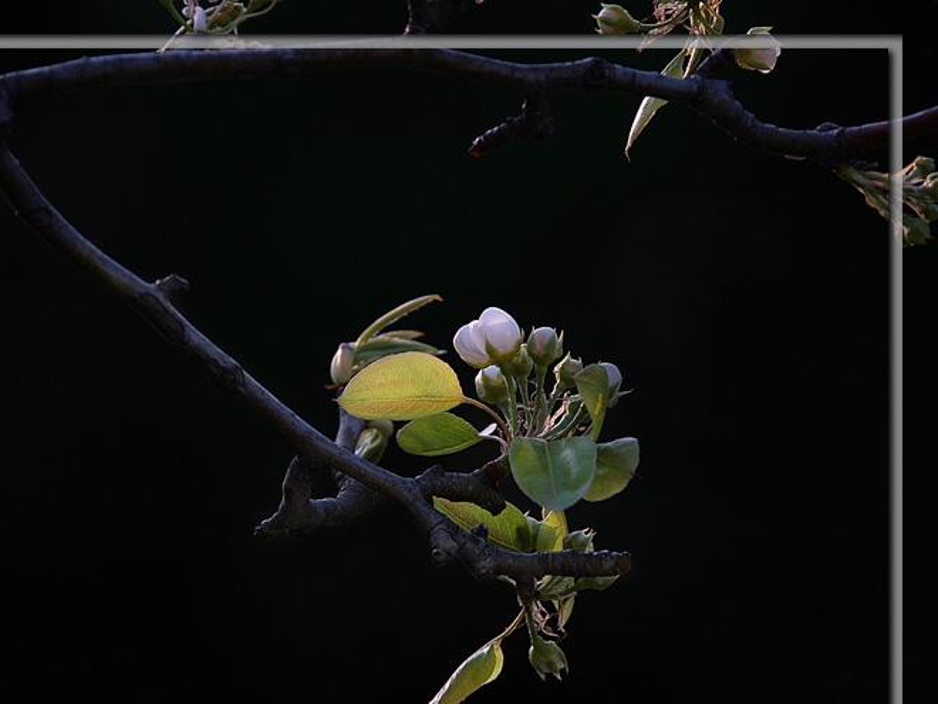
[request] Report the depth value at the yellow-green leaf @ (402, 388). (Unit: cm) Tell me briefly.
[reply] About 38.6 cm from the camera.
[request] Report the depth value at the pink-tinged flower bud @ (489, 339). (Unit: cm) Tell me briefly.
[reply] About 39.2 cm from the camera.
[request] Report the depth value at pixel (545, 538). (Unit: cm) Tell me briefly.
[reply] About 39.8 cm from the camera.
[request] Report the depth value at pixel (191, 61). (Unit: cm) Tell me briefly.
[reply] About 35.2 cm from the camera.
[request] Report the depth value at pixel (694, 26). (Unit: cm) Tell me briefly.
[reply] About 41.3 cm from the camera.
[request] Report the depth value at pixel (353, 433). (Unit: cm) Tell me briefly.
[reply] About 44.2 cm from the camera.
